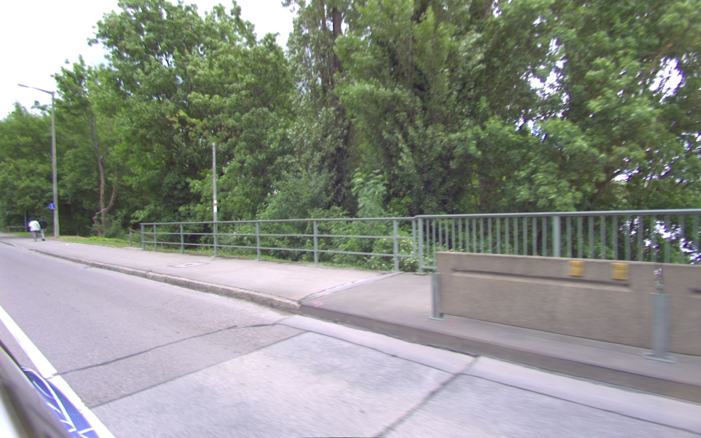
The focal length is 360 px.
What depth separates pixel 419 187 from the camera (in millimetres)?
10726

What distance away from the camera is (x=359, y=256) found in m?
10.5

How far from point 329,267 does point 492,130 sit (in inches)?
224

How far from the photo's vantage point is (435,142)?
1020cm

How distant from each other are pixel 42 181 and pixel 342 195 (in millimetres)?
29698

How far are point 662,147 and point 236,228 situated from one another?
1381 cm

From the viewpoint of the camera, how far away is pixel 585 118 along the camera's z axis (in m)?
10.4

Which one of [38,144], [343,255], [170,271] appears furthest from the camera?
[38,144]

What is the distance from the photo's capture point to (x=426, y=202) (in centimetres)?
1114

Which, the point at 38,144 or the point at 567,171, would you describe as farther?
the point at 38,144

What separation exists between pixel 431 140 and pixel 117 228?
29718 millimetres

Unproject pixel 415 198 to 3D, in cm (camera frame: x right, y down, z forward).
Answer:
(220, -57, 1133)

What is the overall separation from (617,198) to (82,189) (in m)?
38.1

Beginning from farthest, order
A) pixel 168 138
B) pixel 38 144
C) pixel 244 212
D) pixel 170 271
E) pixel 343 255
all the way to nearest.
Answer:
pixel 38 144 > pixel 168 138 > pixel 244 212 > pixel 343 255 > pixel 170 271

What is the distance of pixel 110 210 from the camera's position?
33.2 meters

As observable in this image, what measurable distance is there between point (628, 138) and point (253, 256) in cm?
1087

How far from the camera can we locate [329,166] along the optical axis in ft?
51.3

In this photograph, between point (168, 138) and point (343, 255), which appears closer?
point (343, 255)

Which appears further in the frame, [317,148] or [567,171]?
[317,148]

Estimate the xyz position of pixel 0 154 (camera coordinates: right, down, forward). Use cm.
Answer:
(-3089, -550, 3269)

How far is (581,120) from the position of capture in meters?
9.84

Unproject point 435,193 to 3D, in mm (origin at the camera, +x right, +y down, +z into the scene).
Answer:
(2735, -706, 11020)

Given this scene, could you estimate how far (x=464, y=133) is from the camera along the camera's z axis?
9.67m
